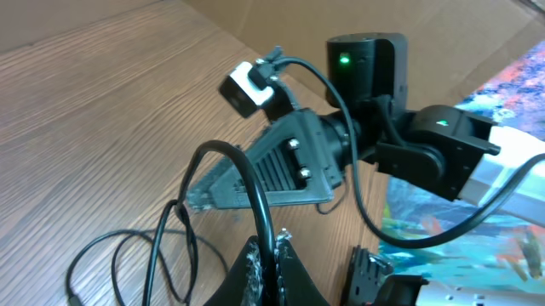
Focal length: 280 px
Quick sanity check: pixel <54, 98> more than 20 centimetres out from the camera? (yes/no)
Yes.
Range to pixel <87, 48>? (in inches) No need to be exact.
Approximately 22 inches.
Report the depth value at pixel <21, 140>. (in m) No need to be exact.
It's about 0.42 metres away.
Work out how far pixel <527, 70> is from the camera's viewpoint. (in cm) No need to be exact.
Somewhere near 61 centimetres.
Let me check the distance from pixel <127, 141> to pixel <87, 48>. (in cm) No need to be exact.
Approximately 25 centimetres.
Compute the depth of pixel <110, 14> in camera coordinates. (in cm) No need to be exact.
That's 65 centimetres.
